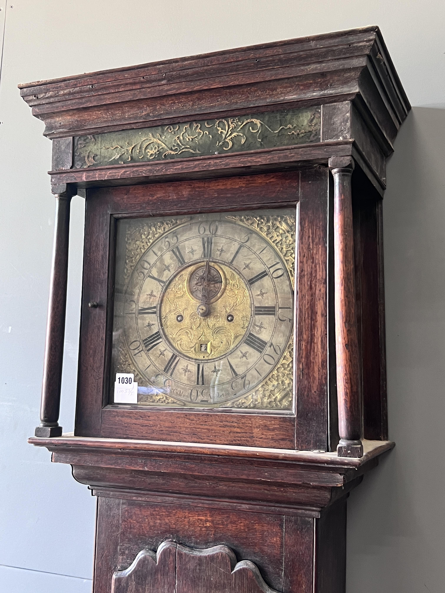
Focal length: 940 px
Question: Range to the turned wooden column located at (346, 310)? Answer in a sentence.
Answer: In camera coordinates, the turned wooden column located at (346, 310) has a depth of 1.31 m.

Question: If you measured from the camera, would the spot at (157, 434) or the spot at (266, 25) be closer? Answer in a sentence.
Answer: Between the spot at (266, 25) and the spot at (157, 434), the nearer to the camera turns out to be the spot at (157, 434).

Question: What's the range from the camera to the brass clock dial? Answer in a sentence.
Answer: Along the camera's viewing axis, the brass clock dial is 1.44 m out.

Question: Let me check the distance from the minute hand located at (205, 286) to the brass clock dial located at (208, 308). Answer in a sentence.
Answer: Taking depth into account, the minute hand located at (205, 286) and the brass clock dial located at (208, 308) are 0.04 m apart.

